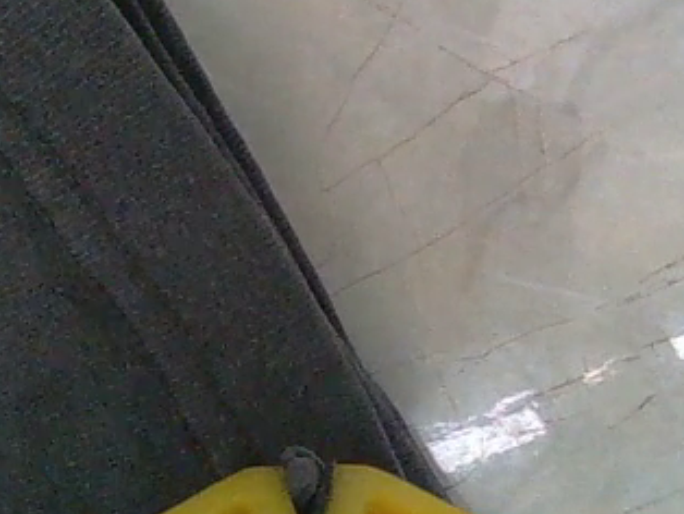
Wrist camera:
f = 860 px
pixel (571, 421) depth estimate ... 4.8 inches
pixel (351, 303) distance from lens ... 4.7 inches
camera distance difference pixel (371, 366) vs pixel (59, 160) ... 1.1 inches
point-to-point distance pixel (59, 160)–pixel (371, 366) ... 2.1 inches
